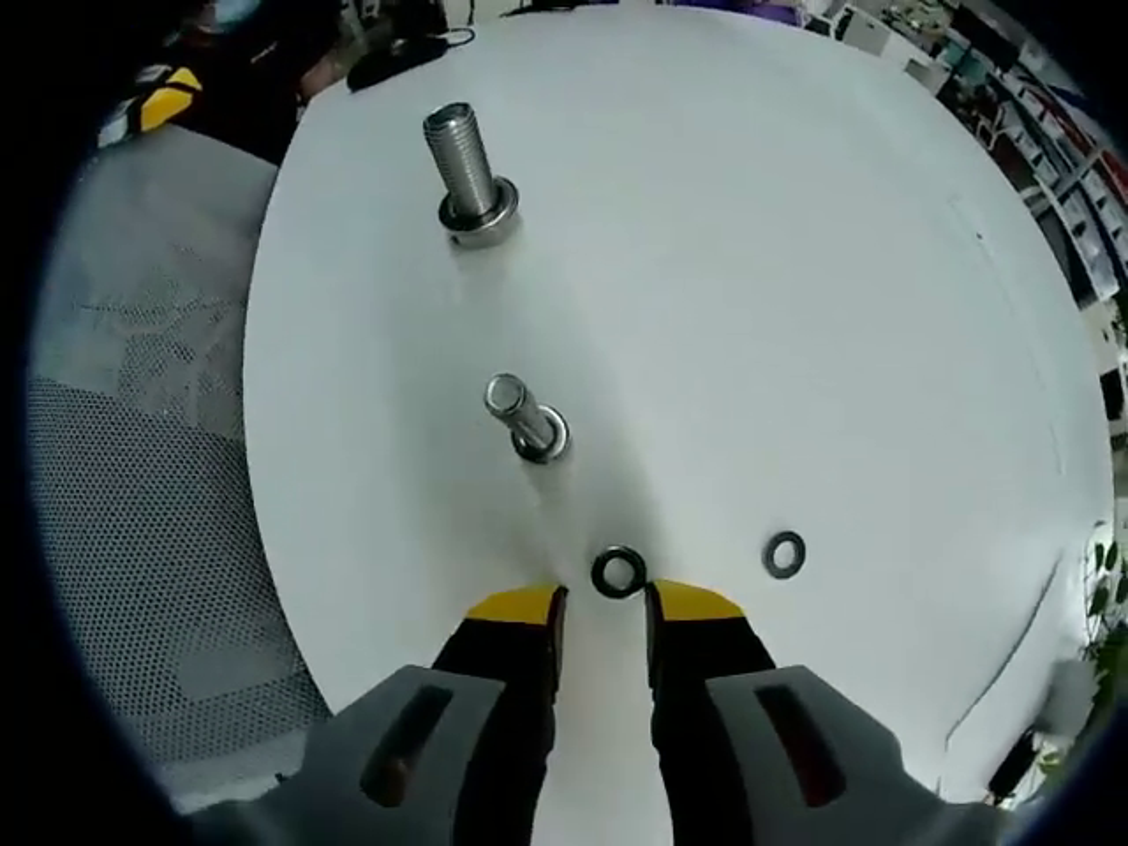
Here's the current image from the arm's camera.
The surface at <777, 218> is 0.0 centimeters above the tabletop.
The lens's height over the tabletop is 13.6 centimeters.
